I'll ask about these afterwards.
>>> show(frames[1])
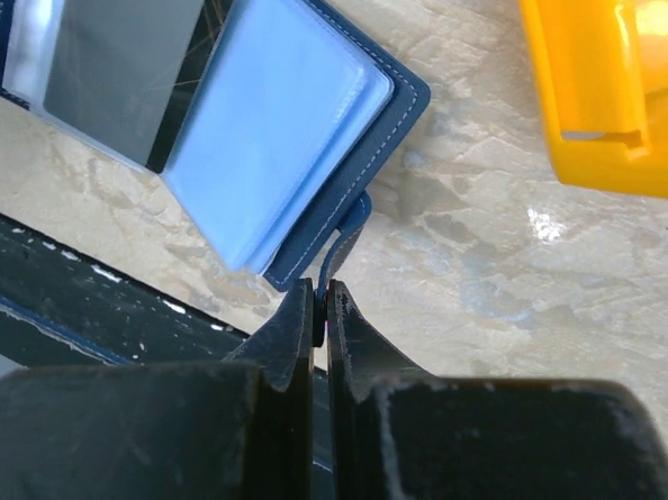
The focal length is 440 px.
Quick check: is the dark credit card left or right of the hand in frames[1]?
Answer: Left.
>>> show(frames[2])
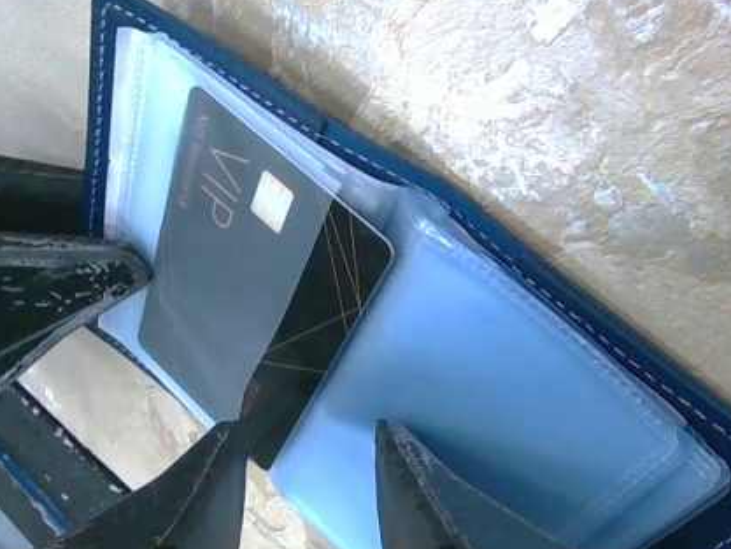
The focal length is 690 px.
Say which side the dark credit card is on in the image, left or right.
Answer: Left.
